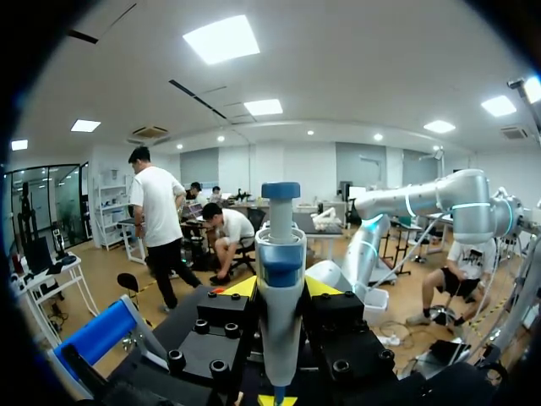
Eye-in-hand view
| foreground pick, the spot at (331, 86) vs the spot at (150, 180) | The spot at (150, 180) |
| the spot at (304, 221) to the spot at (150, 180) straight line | 1.83 m |
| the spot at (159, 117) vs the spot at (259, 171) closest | The spot at (159, 117) |
